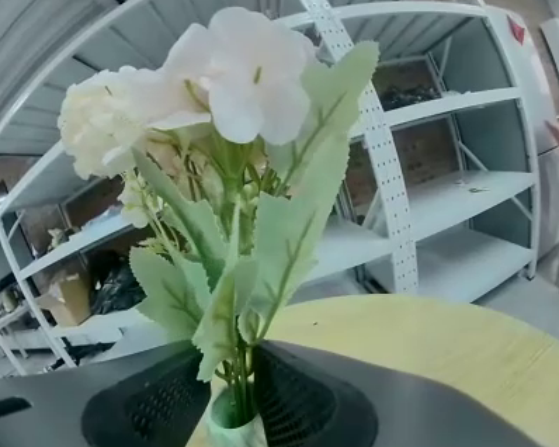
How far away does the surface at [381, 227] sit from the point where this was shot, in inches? 35.6 inches
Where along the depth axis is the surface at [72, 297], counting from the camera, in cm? 74.5 centimetres
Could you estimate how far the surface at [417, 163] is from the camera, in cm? 139.6 centimetres
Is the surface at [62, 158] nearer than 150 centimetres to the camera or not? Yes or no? Yes
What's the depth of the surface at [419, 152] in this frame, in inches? 54.4 inches
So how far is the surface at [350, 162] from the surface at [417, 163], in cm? 52.2 centimetres
